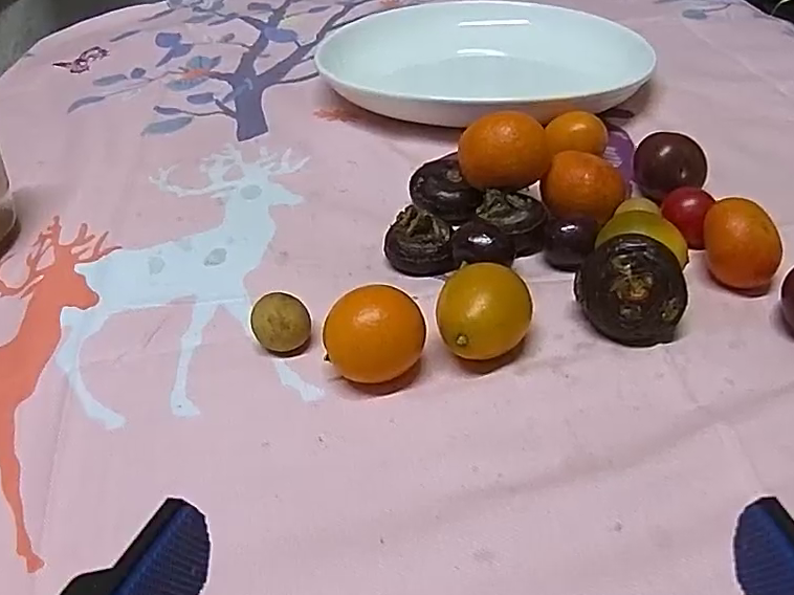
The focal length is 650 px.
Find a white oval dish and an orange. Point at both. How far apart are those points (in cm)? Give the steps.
White oval dish: pixel (453, 65), depth ≈ 49.6 cm
Orange: pixel (371, 330), depth ≈ 23.4 cm
Offset in the image plane ≈ 21.6 cm
Depth offset = 49.6 − 23.4 = 26.2 cm
Distance = √(offset in the image plane² + depth offset²) = √(21.6² + 26.2²) = 34.0 cm
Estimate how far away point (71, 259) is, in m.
0.317
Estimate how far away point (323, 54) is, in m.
0.448
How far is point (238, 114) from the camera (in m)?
0.449
